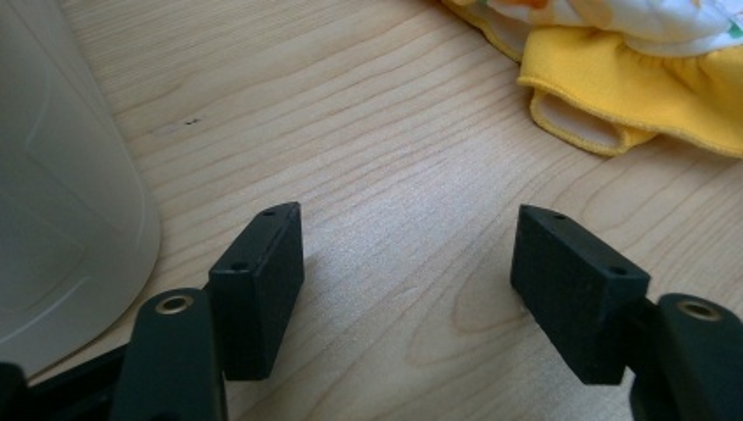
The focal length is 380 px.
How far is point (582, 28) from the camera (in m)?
0.126
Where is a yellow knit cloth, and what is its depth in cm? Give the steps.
Position in the image: (617, 95)
Edge pixels: (581, 147), (601, 31)
Size in the image = √((601 − 581)² + (147 − 31)²) = 118 px
True size ≈ 3.8 cm
Depth = focal length × true size ÷ size in the image = 380 × 3.8 ÷ 118 = 12.2 cm
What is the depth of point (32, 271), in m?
0.072
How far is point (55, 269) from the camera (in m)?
0.077
